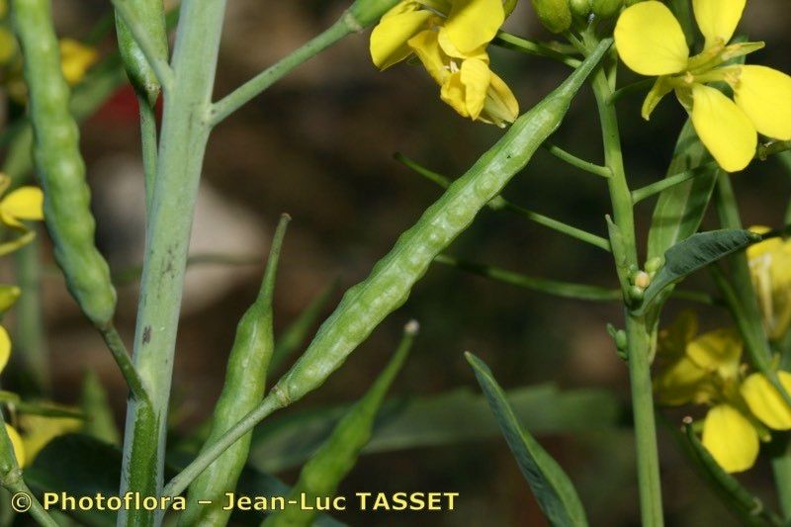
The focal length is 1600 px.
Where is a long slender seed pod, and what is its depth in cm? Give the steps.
Pixel: (404, 261)
Edges: (175, 494), (610, 40)
Span in the image = √((610 - 175)² + (494 - 40)²) = 629 px
Physical span ≈ 6.2 cm
Depth = focal length × physical span / span in the image = 1600 × 6.2 / 629 = 15.8 cm
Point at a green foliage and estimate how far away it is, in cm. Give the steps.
Pixel: (697, 256)
Edges: (646, 290), (748, 230)
Span in the image = √((748 - 646)² + (290 - 230)²) = 118 px
Physical span ≈ 1.2 cm
Depth = focal length × physical span / span in the image = 1600 × 1.2 / 118 = 16.3 cm
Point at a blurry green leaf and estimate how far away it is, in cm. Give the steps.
Pixel: (433, 423)
Edges: (252, 444), (614, 402)
Span in the image = √((614 - 252)² + (444 - 402)²) = 364 px
Physical span ≈ 5.1 cm
Depth = focal length × physical span / span in the image = 1600 × 5.1 / 364 = 22.4 cm
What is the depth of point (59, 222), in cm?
14.1
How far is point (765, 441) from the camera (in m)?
0.185
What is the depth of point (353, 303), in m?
0.156
